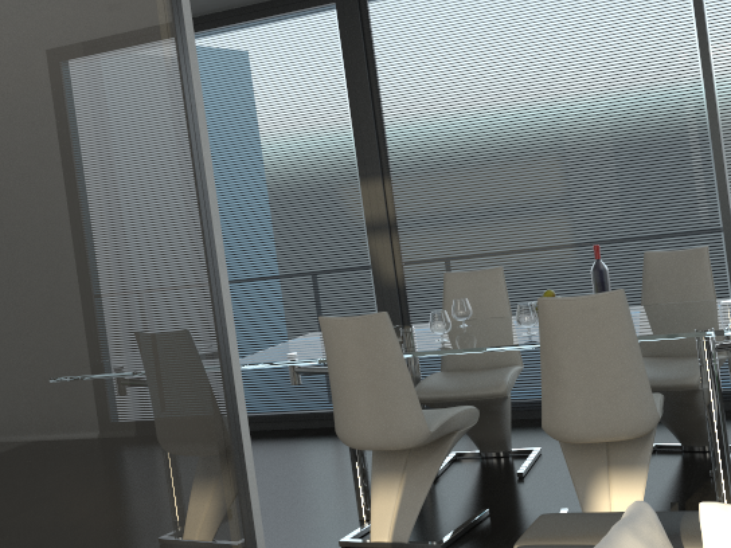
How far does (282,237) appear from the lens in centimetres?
751

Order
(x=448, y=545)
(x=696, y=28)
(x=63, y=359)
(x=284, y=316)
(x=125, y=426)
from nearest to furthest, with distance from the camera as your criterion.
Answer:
(x=63, y=359) < (x=125, y=426) < (x=448, y=545) < (x=696, y=28) < (x=284, y=316)

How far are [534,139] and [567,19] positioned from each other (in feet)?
2.28

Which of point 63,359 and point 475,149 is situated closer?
point 63,359

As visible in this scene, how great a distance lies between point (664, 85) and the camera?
6487 millimetres

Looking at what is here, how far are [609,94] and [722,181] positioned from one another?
0.77 metres

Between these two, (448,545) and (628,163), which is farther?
(628,163)

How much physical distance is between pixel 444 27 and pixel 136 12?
3.63 m

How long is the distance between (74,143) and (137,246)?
38 centimetres

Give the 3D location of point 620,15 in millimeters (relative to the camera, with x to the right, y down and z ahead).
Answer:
(1397, -1420, 6514)

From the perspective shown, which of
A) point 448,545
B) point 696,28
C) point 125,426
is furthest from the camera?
point 696,28

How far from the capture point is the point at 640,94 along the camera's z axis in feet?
21.4

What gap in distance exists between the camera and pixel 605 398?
4438 millimetres

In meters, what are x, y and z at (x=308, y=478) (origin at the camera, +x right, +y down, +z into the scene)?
(-0.30, 1.06, 6.24)

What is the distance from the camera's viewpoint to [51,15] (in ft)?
10.5

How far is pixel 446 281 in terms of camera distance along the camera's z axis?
620 centimetres

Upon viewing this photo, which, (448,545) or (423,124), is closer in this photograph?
(448,545)

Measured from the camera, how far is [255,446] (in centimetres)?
724

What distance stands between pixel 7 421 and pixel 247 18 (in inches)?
194

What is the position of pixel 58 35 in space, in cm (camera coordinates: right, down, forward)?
(-84, -65, 321)

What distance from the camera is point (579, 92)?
6671 mm

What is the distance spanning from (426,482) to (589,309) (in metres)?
1.07

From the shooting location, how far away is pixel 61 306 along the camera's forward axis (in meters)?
3.13
